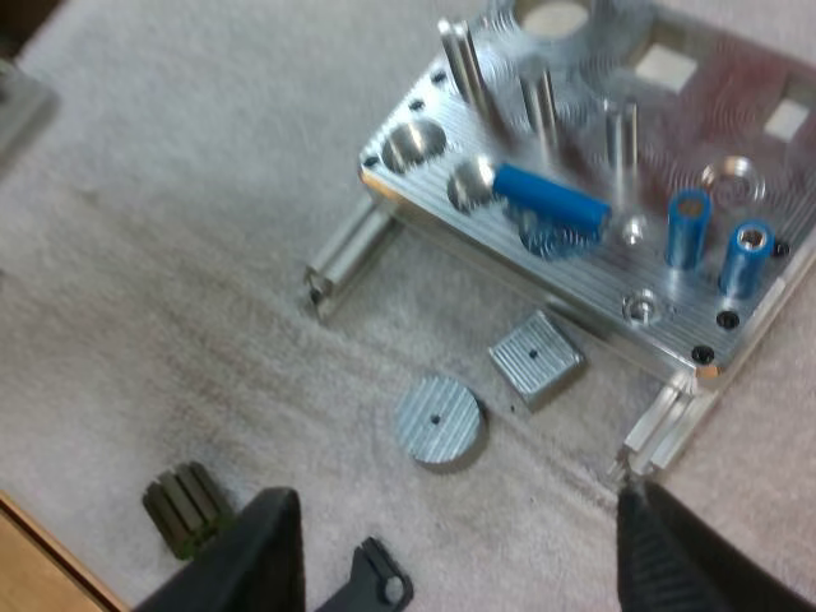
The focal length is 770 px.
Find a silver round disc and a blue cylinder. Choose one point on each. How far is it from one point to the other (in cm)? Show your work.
Silver round disc: pixel (440, 427), depth ≈ 43.3 cm
Blue cylinder: pixel (752, 241), depth ≈ 35.6 cm
Gap across the image ≈ 17.0 cm
Depth gap = 43.3 − 35.6 = 7.7 cm
Distance = √(gap across the image² + depth gap²) = √(17.0² + 7.7²) = 18.7 cm
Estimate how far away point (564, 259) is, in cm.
41.9
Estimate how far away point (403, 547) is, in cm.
44.1
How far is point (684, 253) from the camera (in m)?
0.387
